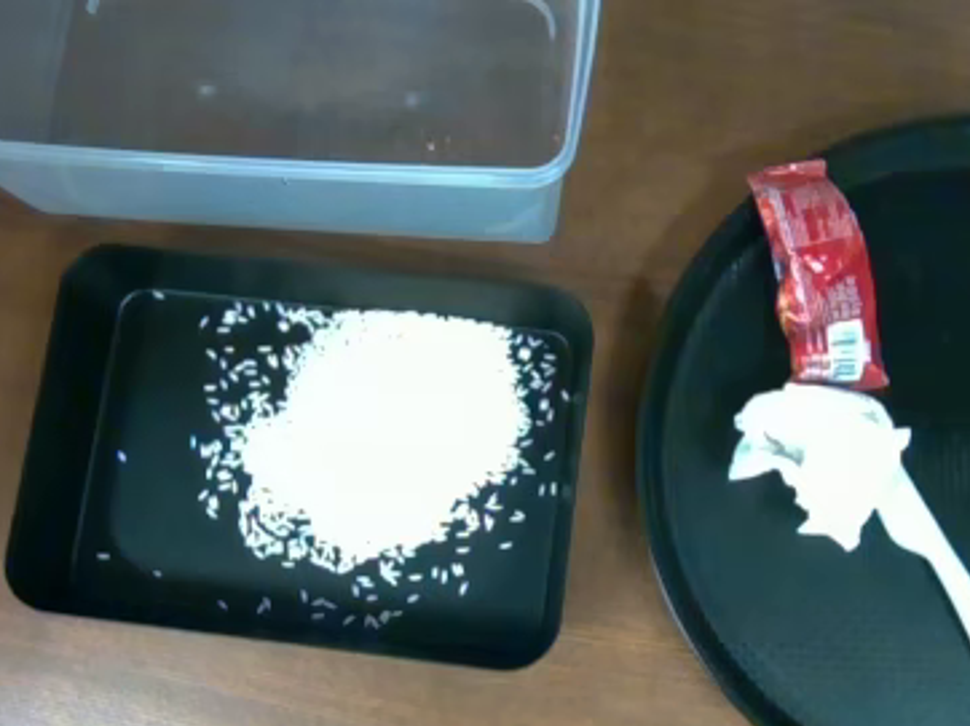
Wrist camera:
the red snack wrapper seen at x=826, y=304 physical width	46 mm
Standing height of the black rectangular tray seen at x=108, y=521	32 mm
